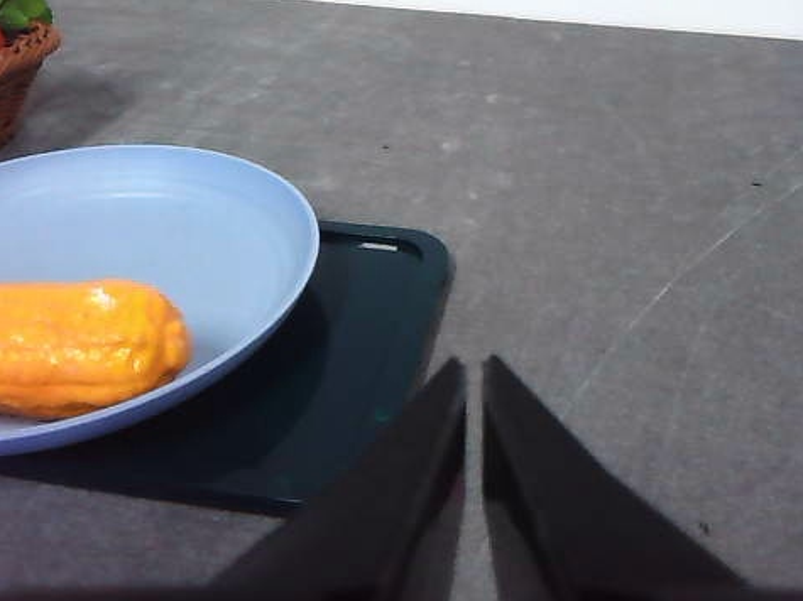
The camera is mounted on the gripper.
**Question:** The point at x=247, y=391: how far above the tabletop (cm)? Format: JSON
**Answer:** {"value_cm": 0.0}

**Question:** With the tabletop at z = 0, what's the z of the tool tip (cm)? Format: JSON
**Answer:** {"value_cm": 13.1}

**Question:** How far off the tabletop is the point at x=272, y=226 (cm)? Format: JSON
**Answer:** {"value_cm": 1.9}

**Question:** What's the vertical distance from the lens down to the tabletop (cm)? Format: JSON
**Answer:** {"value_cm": 22.0}

